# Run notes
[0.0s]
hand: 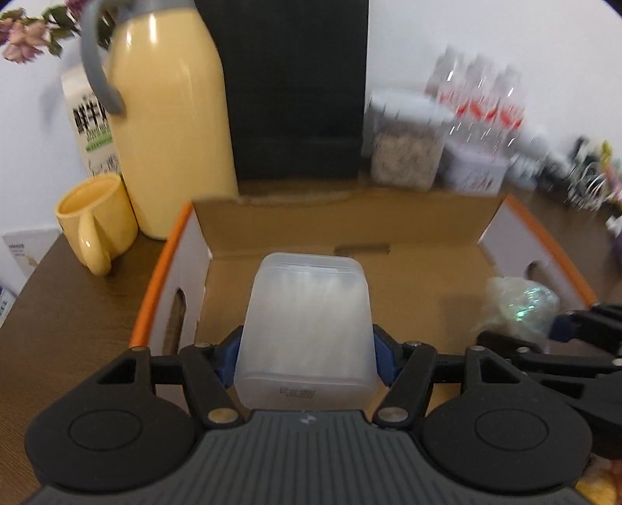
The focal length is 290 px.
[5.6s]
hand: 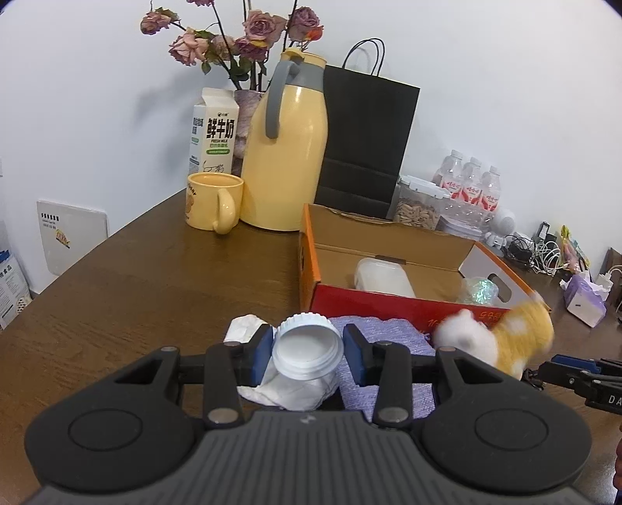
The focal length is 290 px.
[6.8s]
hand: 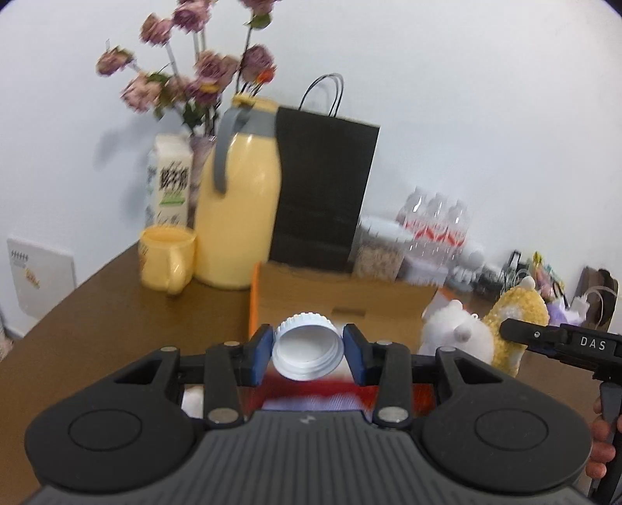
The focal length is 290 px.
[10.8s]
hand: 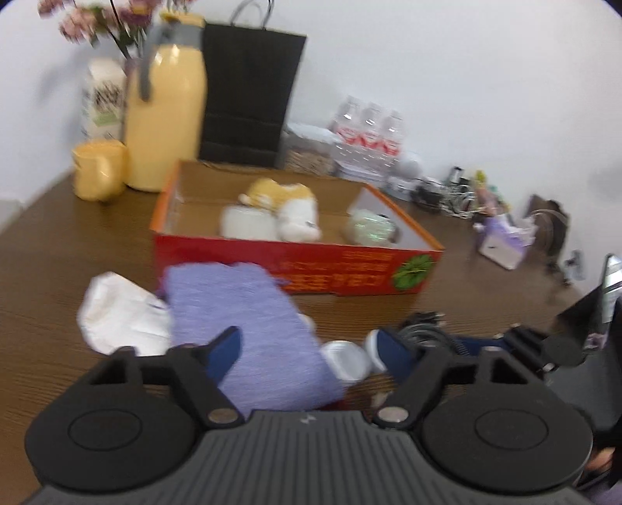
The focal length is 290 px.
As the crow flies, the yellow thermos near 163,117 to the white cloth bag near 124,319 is 33.0 centimetres.
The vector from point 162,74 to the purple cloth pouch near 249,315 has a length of 39.4 centimetres.
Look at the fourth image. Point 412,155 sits 71.9 centimetres from the camera.
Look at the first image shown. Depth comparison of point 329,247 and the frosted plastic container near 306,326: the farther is point 329,247.
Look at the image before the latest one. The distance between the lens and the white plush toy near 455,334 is 19.6 centimetres.
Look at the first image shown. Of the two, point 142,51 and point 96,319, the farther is point 96,319.
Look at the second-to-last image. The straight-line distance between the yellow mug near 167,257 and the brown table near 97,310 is 13.4 centimetres.
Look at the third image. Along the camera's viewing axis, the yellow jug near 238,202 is 42.7 centimetres out.
